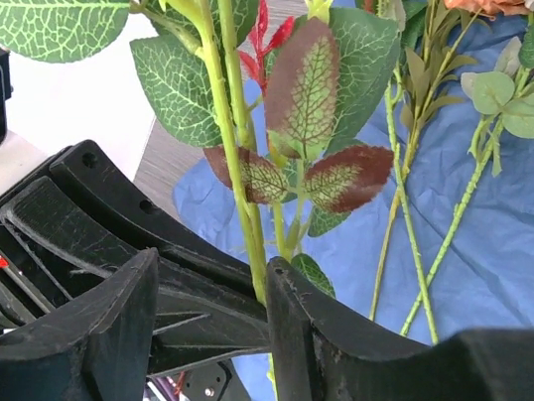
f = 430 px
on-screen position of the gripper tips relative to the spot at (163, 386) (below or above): Above
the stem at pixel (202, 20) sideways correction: Left by 0.1 centimeters
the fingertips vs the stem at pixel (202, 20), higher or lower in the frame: Lower
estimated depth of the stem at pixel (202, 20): 11.2 centimeters
